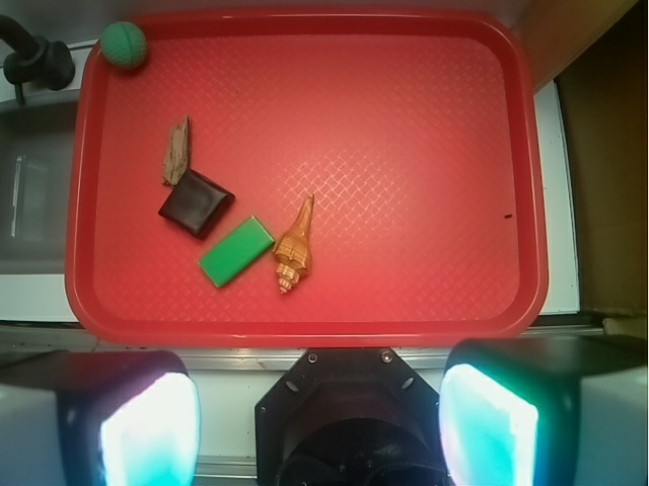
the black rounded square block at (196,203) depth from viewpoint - 278 mm
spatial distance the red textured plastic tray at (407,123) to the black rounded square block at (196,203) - 200 mm
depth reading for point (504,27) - 300 mm
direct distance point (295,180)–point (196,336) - 159 mm
